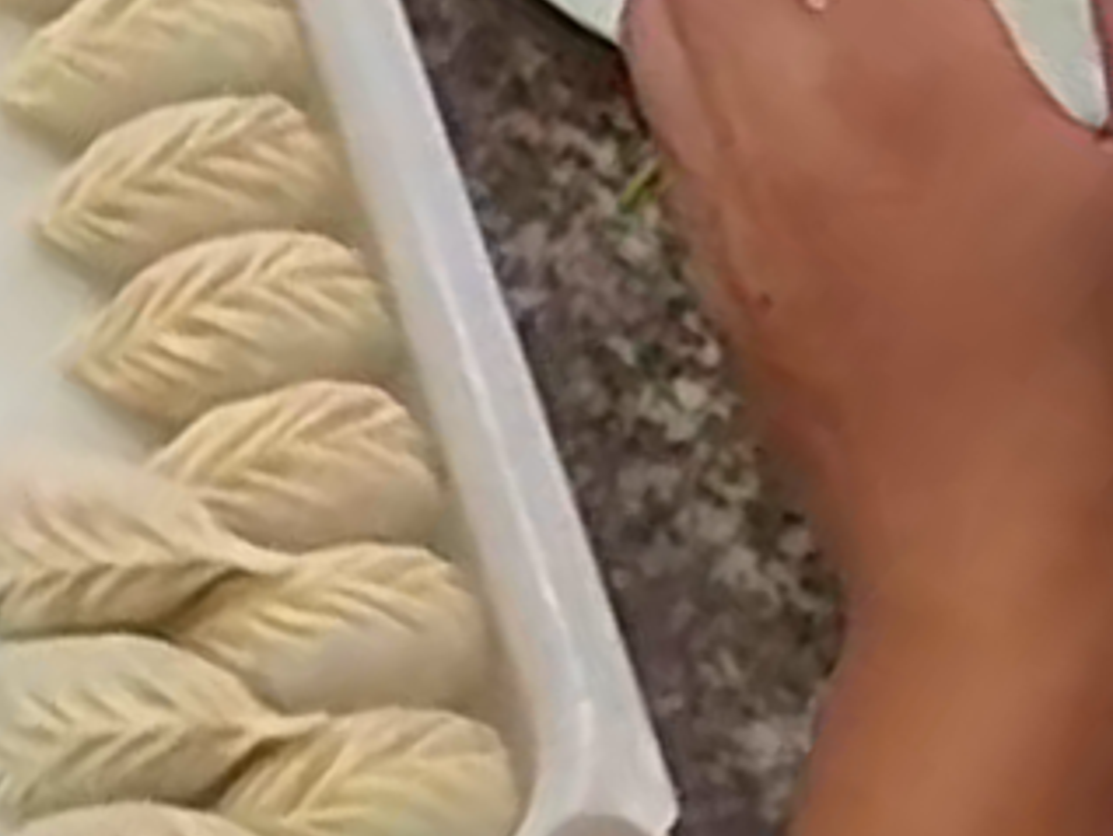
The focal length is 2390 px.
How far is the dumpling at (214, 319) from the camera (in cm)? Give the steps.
Edges: (68, 366), (385, 290)
Real span ~ 5.2 cm
Span in pixels = sqrt((385 - 68)**2 + (366 - 290)**2) = 326 px
Distance from the camera = focal length * real span / span in pixels = 2390 * 5.2 / 326 = 38.1 cm
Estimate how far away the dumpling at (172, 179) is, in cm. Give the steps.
Edges: (34, 222), (336, 146)
Real span ~ 5.1 cm
Span in pixels = sqrt((336 - 34)**2 + (222 - 146)**2) = 311 px
Distance from the camera = focal length * real span / span in pixels = 2390 * 5.1 / 311 = 39.2 cm
